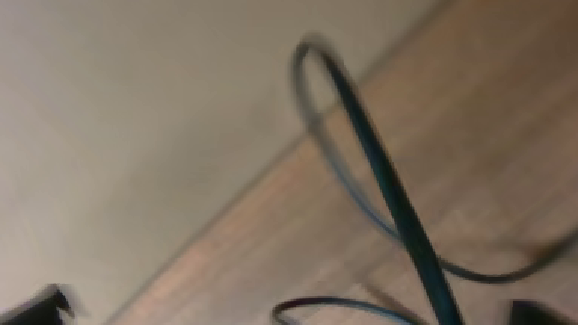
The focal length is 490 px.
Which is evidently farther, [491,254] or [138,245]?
[138,245]

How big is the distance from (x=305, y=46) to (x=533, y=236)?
0.203 meters

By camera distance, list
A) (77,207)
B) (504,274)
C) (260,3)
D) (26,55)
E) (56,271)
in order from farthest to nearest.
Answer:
1. (56,271)
2. (77,207)
3. (260,3)
4. (504,274)
5. (26,55)

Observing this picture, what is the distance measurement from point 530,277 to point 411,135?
0.422ft

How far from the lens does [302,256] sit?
38.7 centimetres

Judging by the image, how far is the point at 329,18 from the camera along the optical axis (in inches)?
14.16

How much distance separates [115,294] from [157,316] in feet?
0.165

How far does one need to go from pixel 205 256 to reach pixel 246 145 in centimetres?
10.9

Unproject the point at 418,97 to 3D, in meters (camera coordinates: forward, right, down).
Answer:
(0.378, 0.101, -0.051)

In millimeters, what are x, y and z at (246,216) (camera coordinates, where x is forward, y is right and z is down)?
(430, -37, 47)

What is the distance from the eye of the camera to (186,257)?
0.452 metres

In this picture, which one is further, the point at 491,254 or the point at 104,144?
the point at 104,144

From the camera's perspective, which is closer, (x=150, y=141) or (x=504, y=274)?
(x=504, y=274)

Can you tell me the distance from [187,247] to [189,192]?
64mm

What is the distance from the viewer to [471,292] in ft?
1.021

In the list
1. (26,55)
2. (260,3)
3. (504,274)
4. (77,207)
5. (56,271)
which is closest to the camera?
(26,55)

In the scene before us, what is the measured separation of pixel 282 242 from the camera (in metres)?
0.401

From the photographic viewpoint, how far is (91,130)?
333 millimetres

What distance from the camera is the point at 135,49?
0.307m

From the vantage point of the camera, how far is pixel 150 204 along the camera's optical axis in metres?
0.407

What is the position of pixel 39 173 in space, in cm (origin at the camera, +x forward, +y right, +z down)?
(33.8, -17.2, 0.7)

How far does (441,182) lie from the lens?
346mm

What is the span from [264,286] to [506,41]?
262mm
